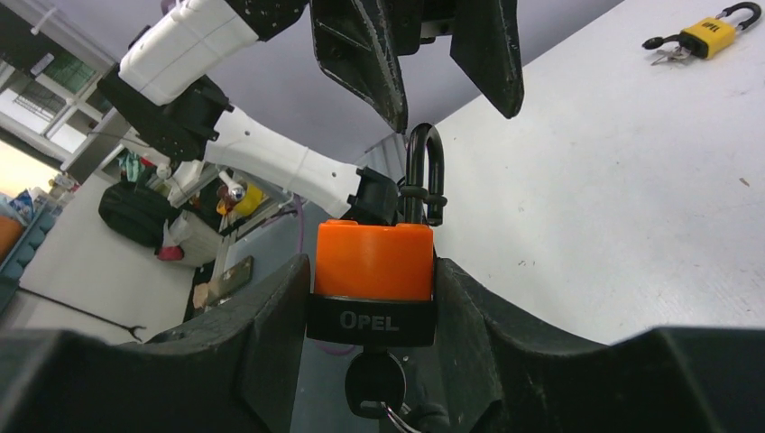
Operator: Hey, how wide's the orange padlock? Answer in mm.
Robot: 25 mm
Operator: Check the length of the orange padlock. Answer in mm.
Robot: 41 mm
